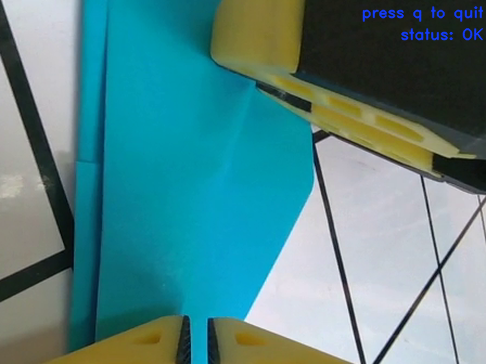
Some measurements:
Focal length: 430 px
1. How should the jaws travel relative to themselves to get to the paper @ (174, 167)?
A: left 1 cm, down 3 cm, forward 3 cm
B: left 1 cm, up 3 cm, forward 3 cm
B: left 1 cm, up 3 cm, forward 3 cm
